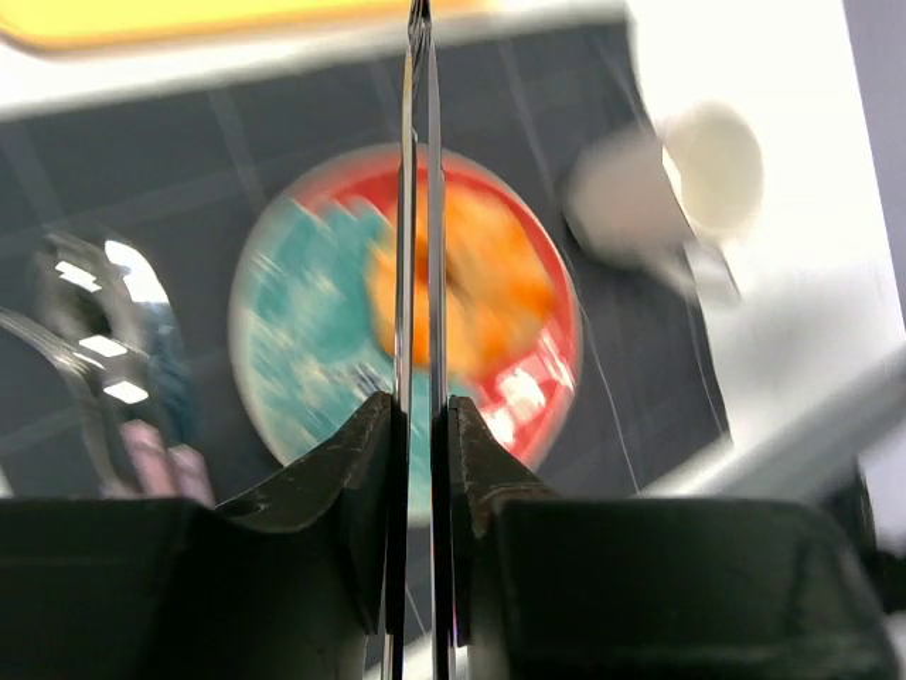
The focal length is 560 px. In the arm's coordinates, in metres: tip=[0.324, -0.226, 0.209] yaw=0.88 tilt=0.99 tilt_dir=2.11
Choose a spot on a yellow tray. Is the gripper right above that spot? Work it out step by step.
Yellow tray: at (46, 24)
Going straight down, the gripper lands at: (292, 381)
Gap right in the image ≈ -0.118 m
Gap up in the image ≈ 0.175 m
Image right, in the arm's axes = (cos(yaw), sin(yaw)) = (cos(0.88), sin(0.88)) = (0.637, 0.771)
Image up, in the arm's axes = (-sin(yaw), cos(yaw)) = (-0.771, 0.637)
Move = gap right * image right + gap up * image up = -0.118 * (0.637, 0.771) + 0.175 * (-0.771, 0.637) = (-0.210, 0.020) m
Goal = tip + move = (0.324, -0.226) + (-0.210, 0.020) = (0.114, -0.206) m
Distance to move = sqrt((-0.210)^2 + 0.020^2) = 0.211 m
Lined up (within 0.02 m)? 0.211 >= 0.02, so no
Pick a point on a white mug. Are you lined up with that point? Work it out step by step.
White mug: at (649, 194)
Going straight down, the gripper lands at: (292, 381)
Gap right in the image ≈ 0.180 m
Gap up in the image ≈ 0.105 m
Image right, in the arm's axes = (cos(yaw), sin(yaw)) = (cos(0.88), sin(0.88)) = (0.637, 0.771)
Image up, in the arm's axes = (-sin(yaw), cos(yaw)) = (-0.771, 0.637)
Move = gap right * image right + gap up * image up = 0.180 * (0.637, 0.771) + 0.105 * (-0.771, 0.637) = (0.034, 0.206) m
Goal = tip + move = (0.324, -0.226) + (0.034, 0.206) = (0.358, -0.020) m
Distance to move = sqrt(0.034^2 + 0.206^2) = 0.209 m
Lined up (within 0.02 m)? 0.209 >= 0.02, so no
